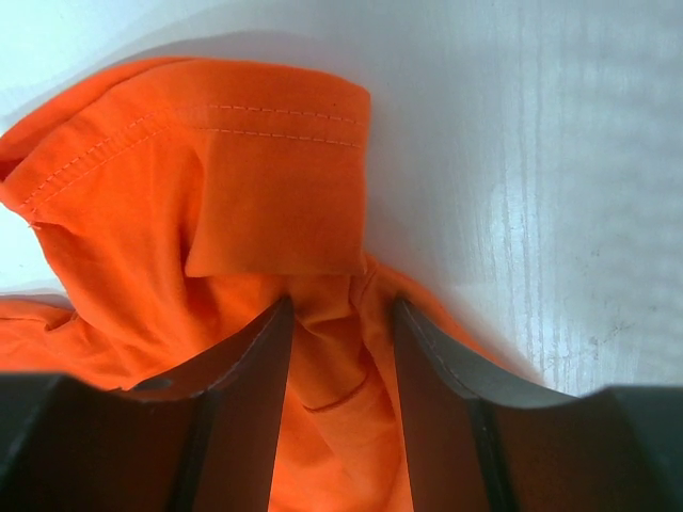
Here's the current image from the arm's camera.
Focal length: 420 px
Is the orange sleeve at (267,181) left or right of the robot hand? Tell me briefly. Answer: Left, judging by the image.
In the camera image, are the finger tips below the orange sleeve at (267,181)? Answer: Yes.
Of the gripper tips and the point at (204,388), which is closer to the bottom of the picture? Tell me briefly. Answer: The point at (204,388) is nearer the bottom of the picture than the gripper tips.
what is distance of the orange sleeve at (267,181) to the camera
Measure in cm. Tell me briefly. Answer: The depth is 11.9 cm.
